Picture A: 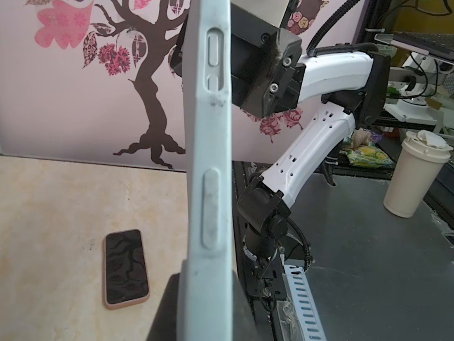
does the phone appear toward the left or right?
left

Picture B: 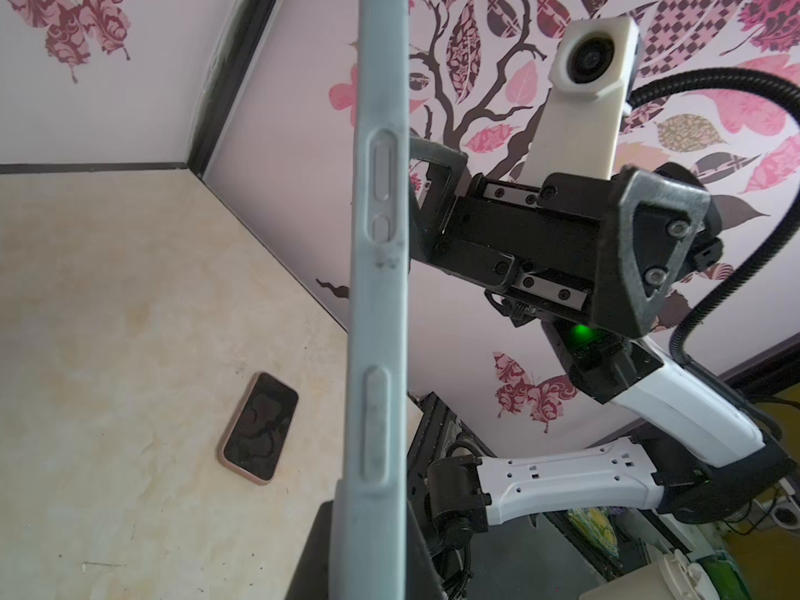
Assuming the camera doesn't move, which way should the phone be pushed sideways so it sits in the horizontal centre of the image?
right

